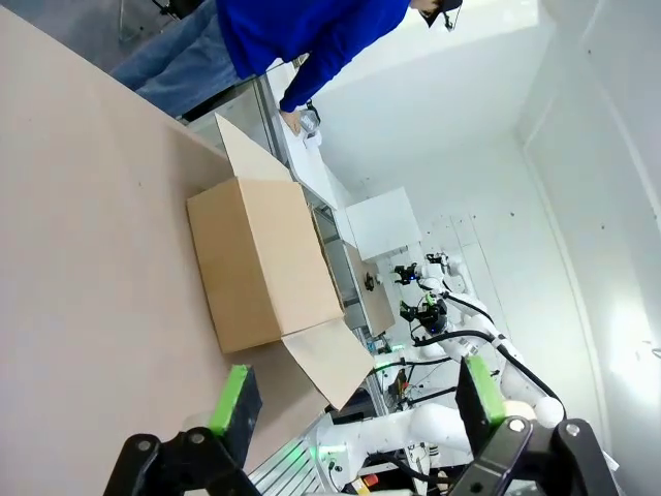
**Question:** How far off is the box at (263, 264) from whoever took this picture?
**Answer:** about 52.3 cm

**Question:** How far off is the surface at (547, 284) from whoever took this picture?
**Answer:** about 286.5 cm

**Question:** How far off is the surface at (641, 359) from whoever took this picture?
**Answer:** about 195.4 cm

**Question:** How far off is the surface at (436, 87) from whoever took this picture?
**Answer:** about 230.8 cm

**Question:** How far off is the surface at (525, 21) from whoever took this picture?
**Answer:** about 179.3 cm

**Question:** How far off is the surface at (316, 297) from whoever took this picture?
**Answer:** about 67.3 cm

